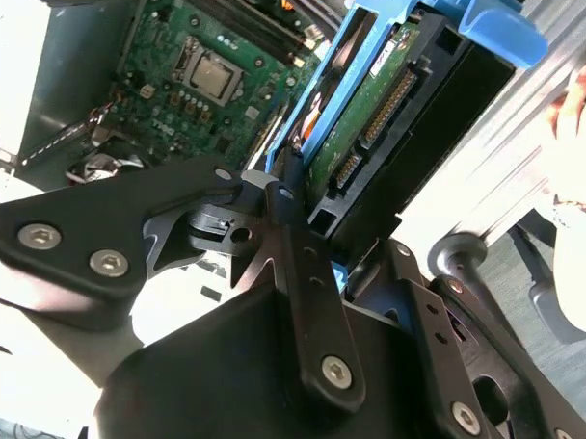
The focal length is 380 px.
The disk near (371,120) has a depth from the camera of 0.113 m.
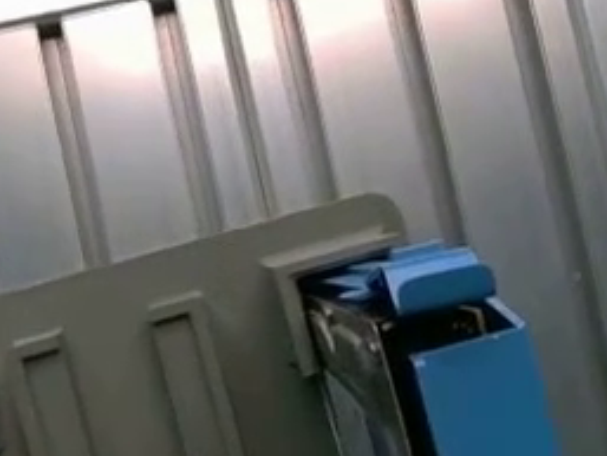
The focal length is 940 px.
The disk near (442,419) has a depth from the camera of 0.158 m.
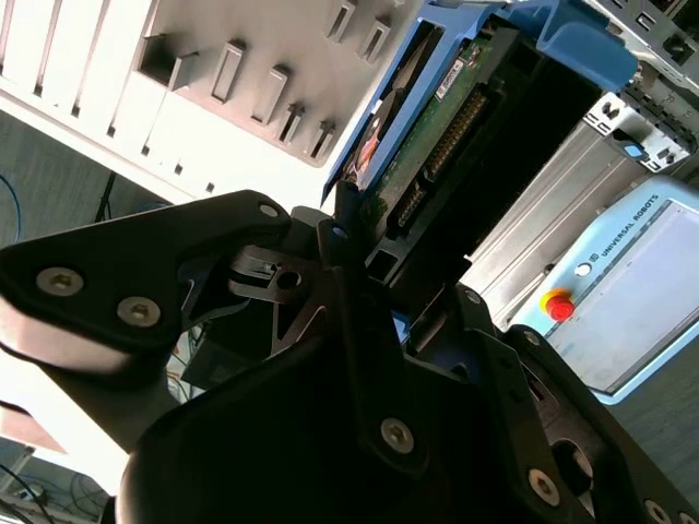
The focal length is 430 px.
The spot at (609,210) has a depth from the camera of 0.449 m.
